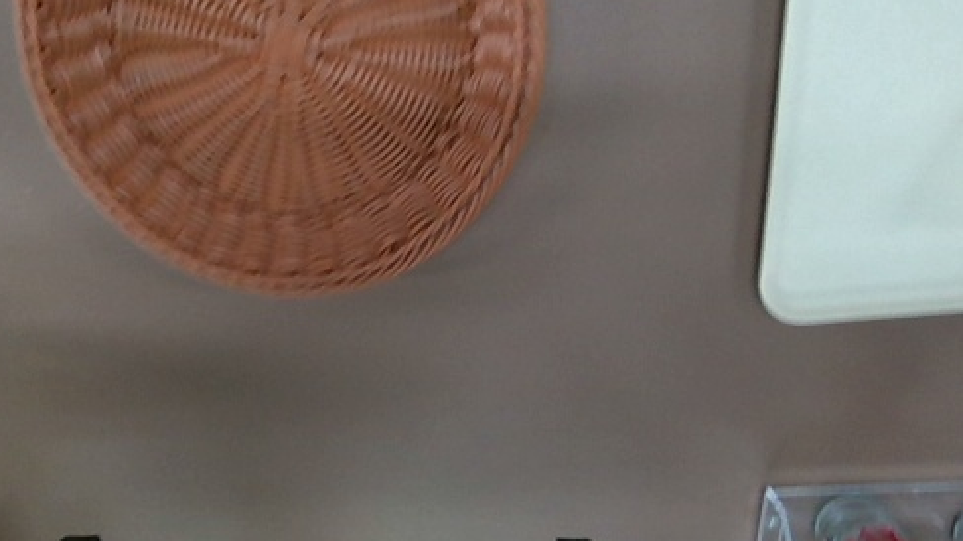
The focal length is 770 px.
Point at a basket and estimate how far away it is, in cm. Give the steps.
Location: (283, 16)
Edge pixels: (22, 57), (541, 57)
Size in pixels = 541 - 22 = 519 px
Real size ~ 28.8 cm
Distance = focal length * real size / size in pixels = 770 * 28.8 / 519 = 42.7 cm
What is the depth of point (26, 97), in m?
0.493
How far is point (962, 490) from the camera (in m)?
0.589
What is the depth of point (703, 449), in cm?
58.6
